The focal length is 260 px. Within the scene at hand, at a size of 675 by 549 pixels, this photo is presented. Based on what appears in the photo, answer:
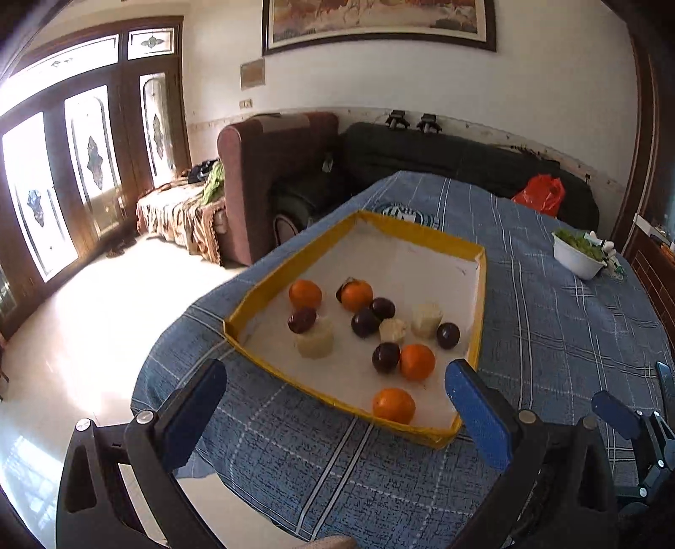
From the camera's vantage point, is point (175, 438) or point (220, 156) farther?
point (220, 156)

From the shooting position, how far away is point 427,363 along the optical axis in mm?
216

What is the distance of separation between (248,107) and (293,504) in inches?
109.71

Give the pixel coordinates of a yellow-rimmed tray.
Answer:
(478,292)

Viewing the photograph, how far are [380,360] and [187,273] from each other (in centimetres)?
176.2

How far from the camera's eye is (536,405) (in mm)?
192

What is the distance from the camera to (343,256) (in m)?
0.383

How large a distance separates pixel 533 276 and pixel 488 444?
1.364 feet

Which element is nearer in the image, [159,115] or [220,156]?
[220,156]

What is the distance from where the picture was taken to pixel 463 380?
90 millimetres

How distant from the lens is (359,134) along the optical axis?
5.044 ft

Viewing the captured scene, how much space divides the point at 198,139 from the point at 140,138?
0.766m

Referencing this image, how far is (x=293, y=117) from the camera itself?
4.407 feet

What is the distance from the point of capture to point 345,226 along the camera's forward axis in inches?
16.40

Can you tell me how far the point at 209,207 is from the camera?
1.492 metres

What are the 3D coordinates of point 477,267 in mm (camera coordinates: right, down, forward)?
(221, -26, 362)

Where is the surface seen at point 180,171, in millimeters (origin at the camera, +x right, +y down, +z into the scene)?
(-1949, -1412, 2609)

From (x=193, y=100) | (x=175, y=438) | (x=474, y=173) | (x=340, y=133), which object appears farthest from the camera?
(x=193, y=100)
